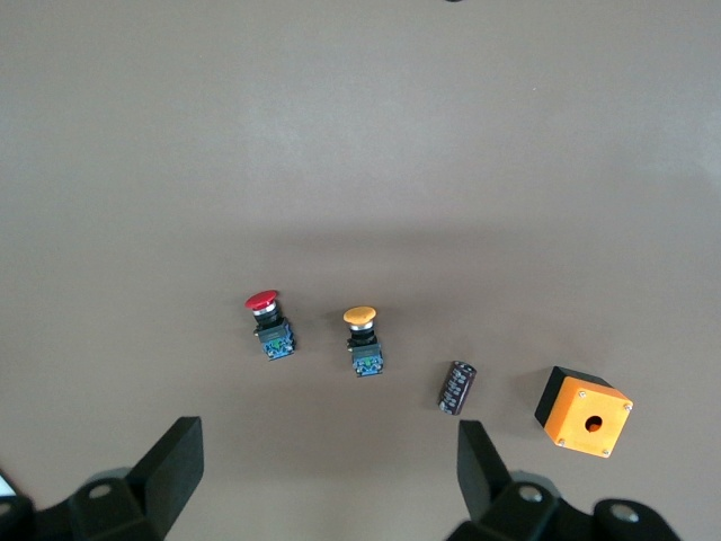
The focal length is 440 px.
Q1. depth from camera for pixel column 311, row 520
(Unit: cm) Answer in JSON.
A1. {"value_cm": 60.6}

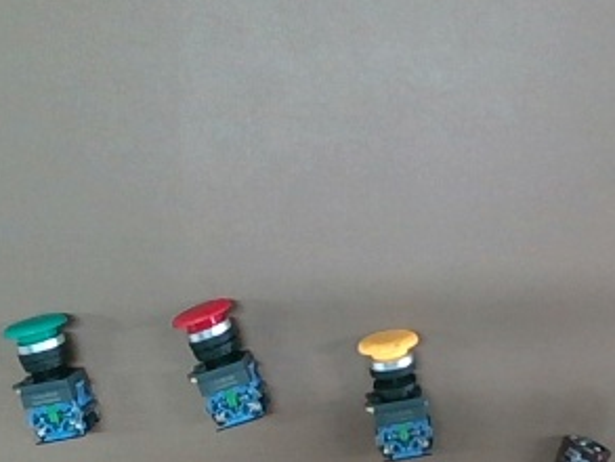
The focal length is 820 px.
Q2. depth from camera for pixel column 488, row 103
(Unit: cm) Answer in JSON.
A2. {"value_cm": 51.1}

